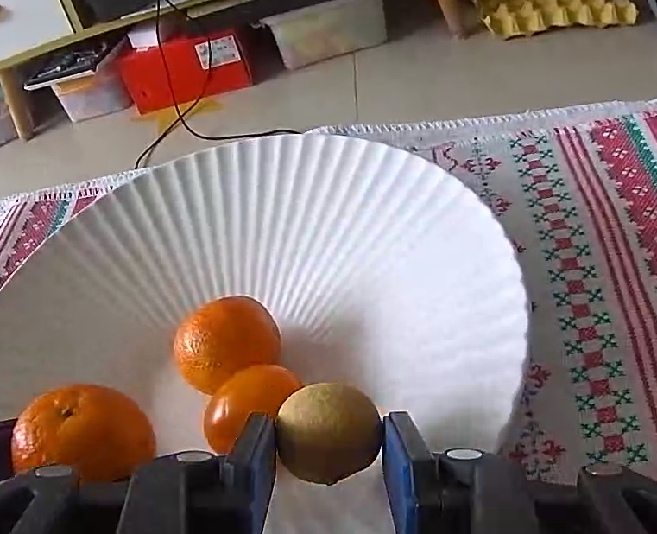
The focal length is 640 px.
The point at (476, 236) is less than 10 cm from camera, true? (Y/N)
N
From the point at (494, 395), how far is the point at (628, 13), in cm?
about 108.5 cm
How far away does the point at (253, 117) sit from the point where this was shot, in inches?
about 41.1 in
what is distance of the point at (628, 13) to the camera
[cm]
about 99.9 cm
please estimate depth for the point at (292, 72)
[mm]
about 1128 mm
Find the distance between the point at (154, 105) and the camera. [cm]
about 113.1 cm
